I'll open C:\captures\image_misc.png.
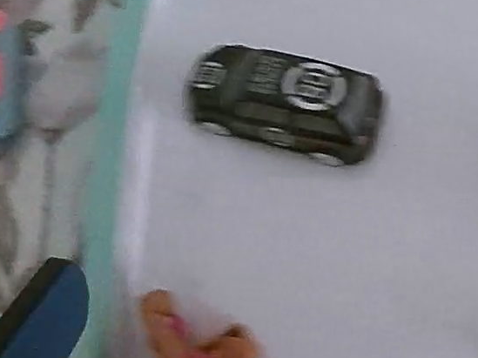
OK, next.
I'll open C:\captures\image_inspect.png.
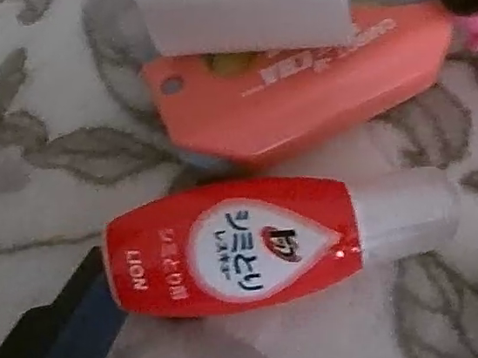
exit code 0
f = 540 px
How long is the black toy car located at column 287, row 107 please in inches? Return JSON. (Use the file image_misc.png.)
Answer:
{"answer_in": 2.8}
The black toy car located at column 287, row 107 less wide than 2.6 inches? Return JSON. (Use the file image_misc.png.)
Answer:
{"answer": true}
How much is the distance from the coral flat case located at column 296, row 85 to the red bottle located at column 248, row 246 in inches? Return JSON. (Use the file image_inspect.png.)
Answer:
{"answer_in": 1.4}
